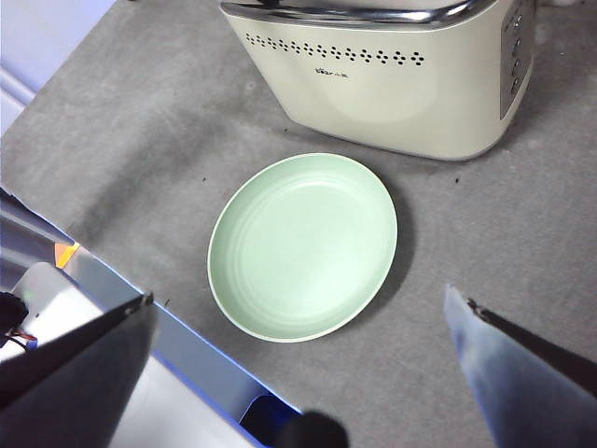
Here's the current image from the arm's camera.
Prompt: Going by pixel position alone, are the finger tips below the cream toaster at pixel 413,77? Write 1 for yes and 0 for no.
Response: 1

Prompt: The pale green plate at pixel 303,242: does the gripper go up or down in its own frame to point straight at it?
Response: down

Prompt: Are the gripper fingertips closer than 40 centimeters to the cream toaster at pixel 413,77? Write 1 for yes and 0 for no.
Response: 1

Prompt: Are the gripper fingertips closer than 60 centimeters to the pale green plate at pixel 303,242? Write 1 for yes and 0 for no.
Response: 1

